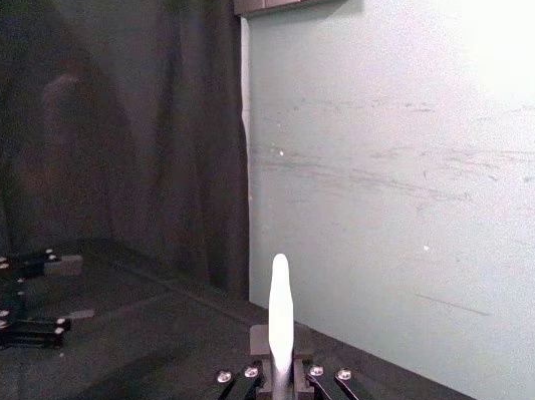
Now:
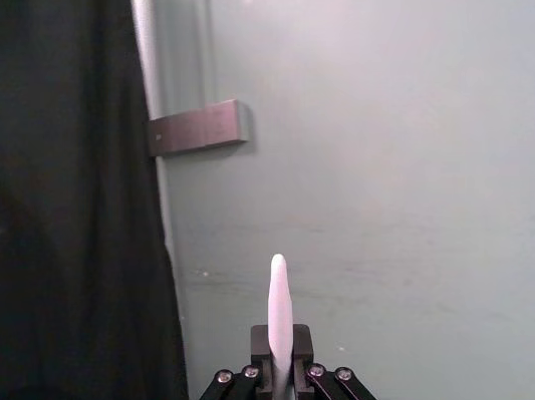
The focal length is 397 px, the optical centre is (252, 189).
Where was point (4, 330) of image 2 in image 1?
[78, 179]
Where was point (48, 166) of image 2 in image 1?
[125, 12]
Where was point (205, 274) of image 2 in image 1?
[281, 153]
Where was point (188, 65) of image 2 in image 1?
out of view
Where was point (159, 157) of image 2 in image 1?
[244, 17]
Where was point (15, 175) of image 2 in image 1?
[91, 17]
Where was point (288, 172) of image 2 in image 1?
[398, 37]
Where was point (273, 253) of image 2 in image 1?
[363, 134]
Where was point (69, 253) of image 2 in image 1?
[143, 111]
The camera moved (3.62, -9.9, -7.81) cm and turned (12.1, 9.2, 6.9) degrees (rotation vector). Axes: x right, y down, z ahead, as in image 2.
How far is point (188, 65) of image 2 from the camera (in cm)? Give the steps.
Same point in image 1: out of view, so can't triangulate
Depth: about 95.5 cm
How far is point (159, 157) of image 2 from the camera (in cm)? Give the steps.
Same point in image 1: (244, 17)
Lens distortion: small
With the camera's turn undone = (244, 17) rotated by (-12.1, -9.2, -6.9) degrees = (167, 113)
Shift in y = 113 - 157 = -44 px
Pixels from centre = 113 - 189 = -76 px
Depth = (focal length * move down - pixels from centre * move ahead) / shift = (397 * (-9.9) - (-76) * (-7.81)) / (-44) = (-3930.3 - 593.56) / (-44) = -4523.86 / (-44) = 102.8 cm
